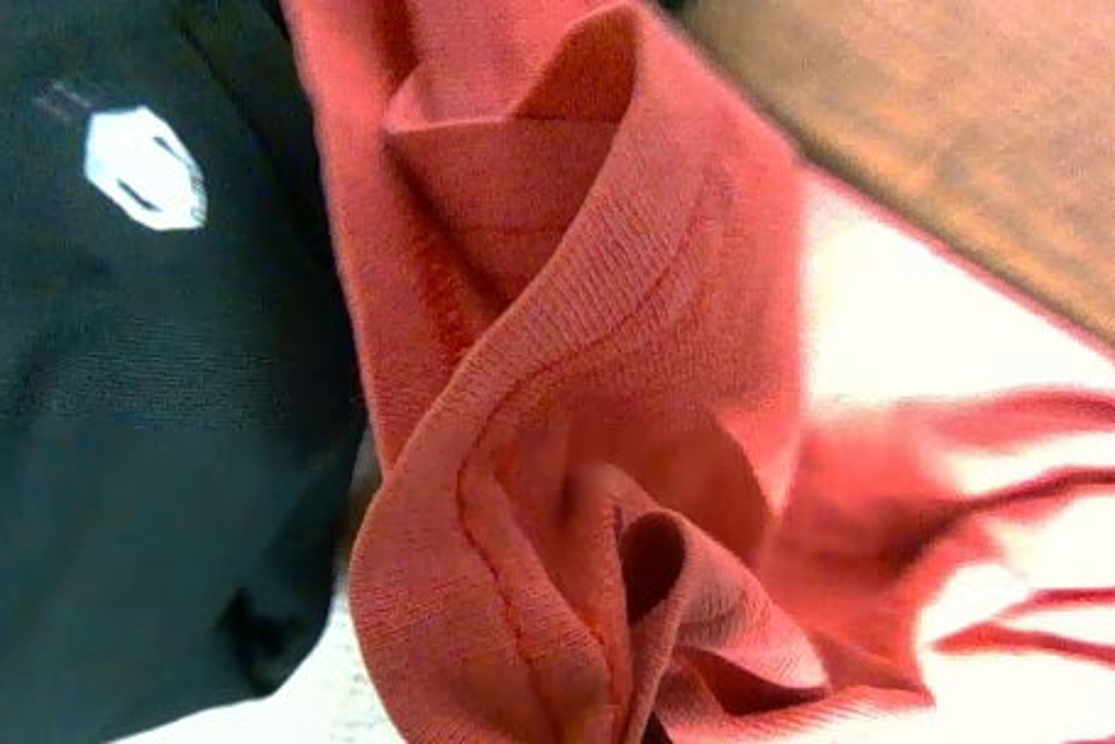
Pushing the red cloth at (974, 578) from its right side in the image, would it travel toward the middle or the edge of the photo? the middle
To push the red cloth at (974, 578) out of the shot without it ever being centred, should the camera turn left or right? left
